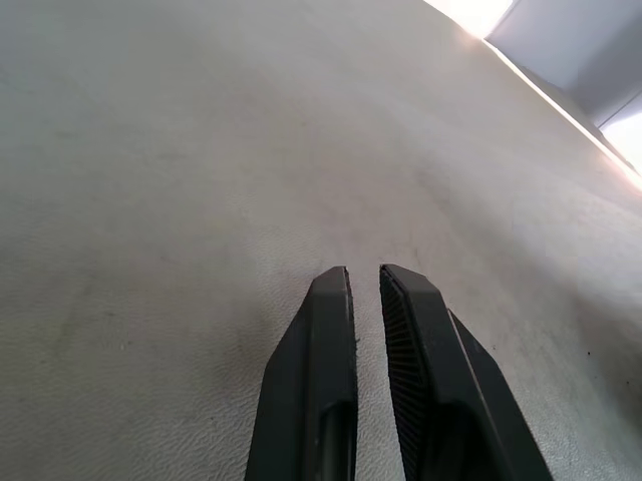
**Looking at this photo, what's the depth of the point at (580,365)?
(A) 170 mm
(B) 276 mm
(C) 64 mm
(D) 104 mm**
A

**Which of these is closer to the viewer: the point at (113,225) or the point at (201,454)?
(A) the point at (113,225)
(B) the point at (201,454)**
B

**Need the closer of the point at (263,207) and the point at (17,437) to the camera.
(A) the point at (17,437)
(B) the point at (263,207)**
A

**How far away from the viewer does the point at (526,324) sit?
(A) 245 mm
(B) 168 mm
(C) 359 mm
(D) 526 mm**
B

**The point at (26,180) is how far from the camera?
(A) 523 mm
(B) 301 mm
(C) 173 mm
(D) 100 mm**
D

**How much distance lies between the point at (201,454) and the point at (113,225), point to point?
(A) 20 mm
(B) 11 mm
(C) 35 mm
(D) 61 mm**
D

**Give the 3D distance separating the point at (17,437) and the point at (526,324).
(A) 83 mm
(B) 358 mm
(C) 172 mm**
C

